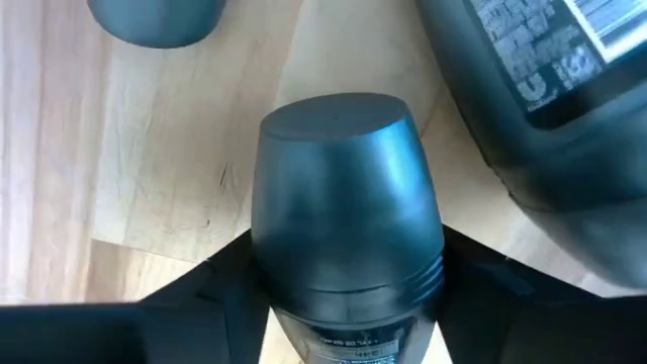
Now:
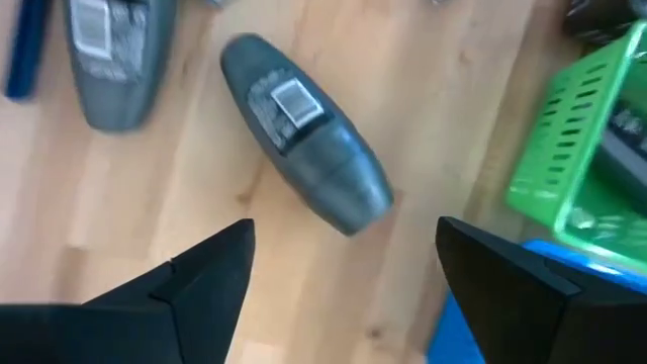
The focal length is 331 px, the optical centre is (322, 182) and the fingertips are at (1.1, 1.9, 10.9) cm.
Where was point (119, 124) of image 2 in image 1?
[168, 35]
